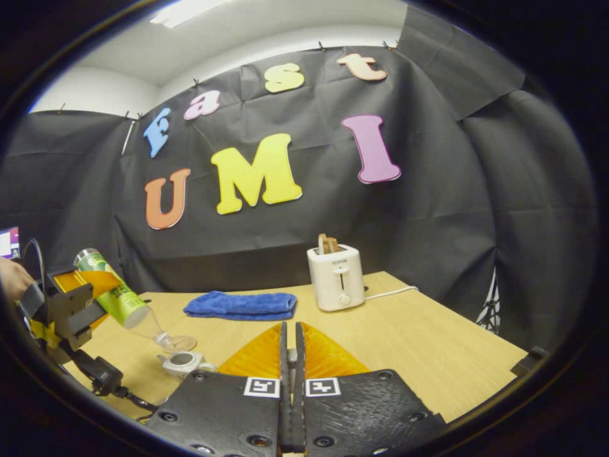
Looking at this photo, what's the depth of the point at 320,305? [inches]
About 18.7 in

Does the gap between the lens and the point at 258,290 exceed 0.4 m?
Yep

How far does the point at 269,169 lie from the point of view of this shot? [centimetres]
About 73.8 cm

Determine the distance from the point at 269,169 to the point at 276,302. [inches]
About 21.1 in

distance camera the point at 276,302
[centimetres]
About 51.0 cm

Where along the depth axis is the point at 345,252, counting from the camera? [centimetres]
About 47.2 cm

